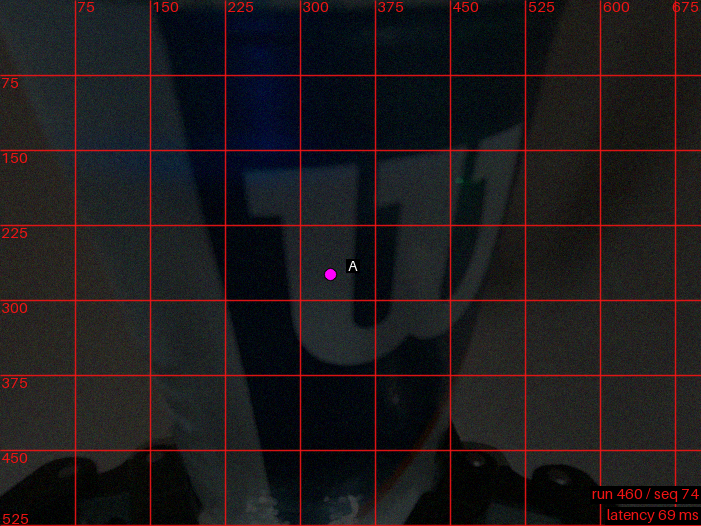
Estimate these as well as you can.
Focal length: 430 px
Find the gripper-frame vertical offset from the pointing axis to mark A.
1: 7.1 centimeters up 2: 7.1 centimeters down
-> 1
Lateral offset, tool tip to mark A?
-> 0.8 centimeters right.
